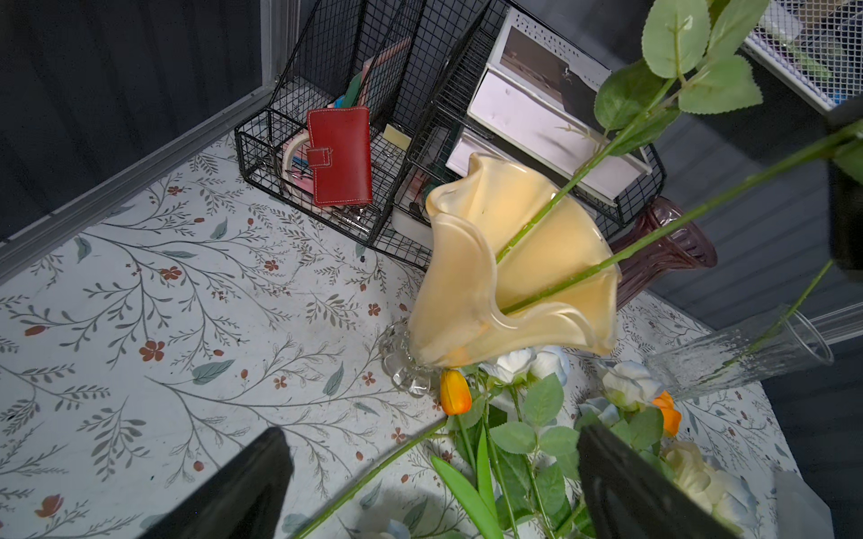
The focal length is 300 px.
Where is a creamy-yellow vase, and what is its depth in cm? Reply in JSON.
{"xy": [481, 208], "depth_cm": 24.8}
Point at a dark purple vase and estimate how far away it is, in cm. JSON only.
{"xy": [654, 264], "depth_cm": 35.2}
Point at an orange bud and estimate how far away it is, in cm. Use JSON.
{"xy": [453, 384], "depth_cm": 32.7}
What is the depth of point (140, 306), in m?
0.281
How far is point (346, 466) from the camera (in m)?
0.282
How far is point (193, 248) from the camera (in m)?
0.327
